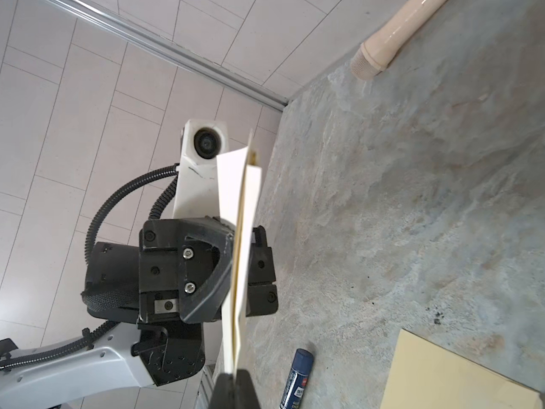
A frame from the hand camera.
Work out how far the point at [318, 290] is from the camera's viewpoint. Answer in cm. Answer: 45.3 centimetres
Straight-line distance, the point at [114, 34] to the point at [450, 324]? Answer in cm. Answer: 86.4 centimetres
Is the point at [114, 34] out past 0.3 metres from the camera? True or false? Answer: true
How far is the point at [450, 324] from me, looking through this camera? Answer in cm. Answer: 28.0 centimetres
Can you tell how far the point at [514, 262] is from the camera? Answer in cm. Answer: 25.9 centimetres
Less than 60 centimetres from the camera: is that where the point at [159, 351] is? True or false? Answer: true
